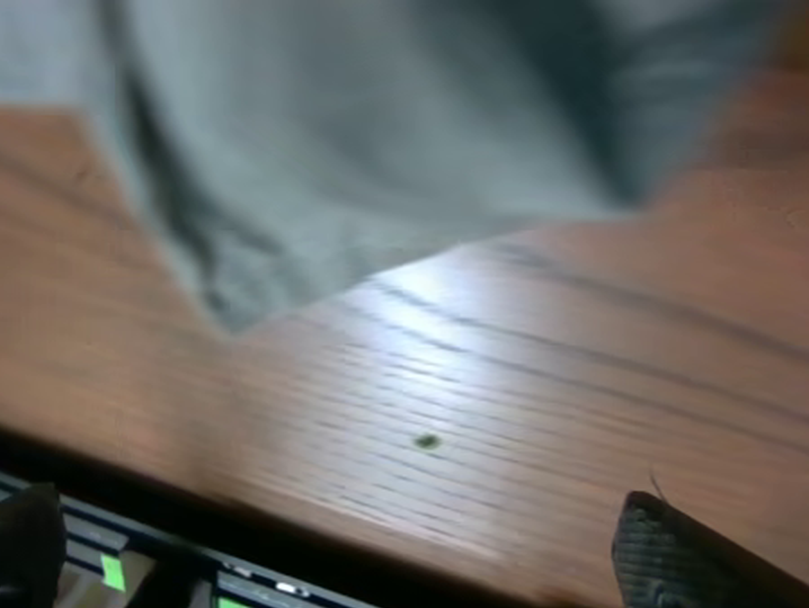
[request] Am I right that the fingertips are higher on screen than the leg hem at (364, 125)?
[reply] Nope.
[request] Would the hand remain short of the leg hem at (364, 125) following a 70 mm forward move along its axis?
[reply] Yep.
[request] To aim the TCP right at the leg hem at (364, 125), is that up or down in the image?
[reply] Up.
